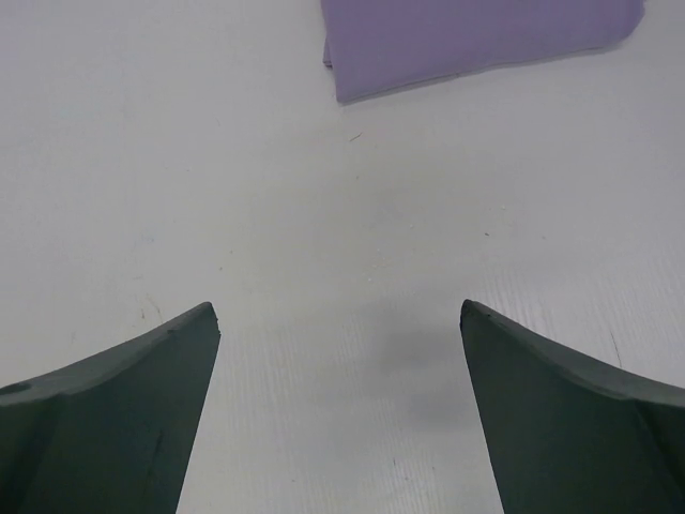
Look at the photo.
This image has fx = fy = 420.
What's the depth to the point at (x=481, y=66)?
Estimated at 0.36 m.
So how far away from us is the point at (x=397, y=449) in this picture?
0.30 m from the camera.
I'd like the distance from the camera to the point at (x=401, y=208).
The depth is 0.35 m.
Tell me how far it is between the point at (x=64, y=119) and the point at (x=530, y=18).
roughly 0.48 m
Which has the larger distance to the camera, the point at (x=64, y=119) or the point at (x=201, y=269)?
The point at (x=64, y=119) sits farther back.
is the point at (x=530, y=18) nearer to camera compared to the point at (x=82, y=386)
Nope.
